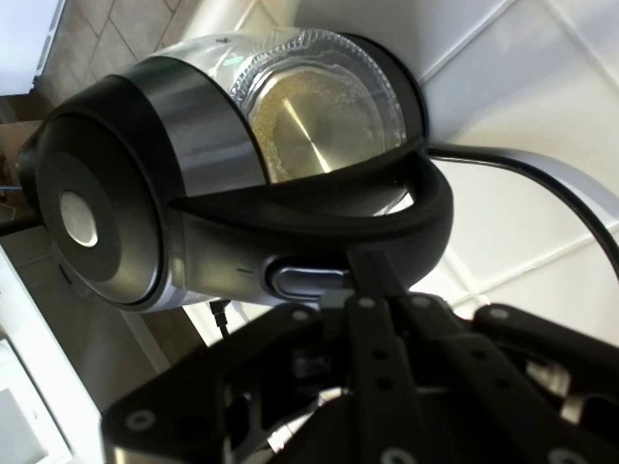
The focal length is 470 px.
- For this image, determine the depth of pixel (187, 115). In inches, please.
- It's 8.0 inches away.
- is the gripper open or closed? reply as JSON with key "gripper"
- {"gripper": "closed"}
- Tell me which of pixel (248, 317) and the oval button near (307, 281) is more distant from the lens.
- Pixel (248, 317), by depth.
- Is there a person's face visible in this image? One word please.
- No
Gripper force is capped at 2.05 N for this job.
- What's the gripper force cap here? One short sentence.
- The gripper force cap is 2.05 N.
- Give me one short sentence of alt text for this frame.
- A black and silver electric kettle with a clear body stands on a white tiled surface, seen from a robot's gripper camera.
- camera to pixel (213, 417) distance pls
In inches, please.
- That's 3.4 inches.
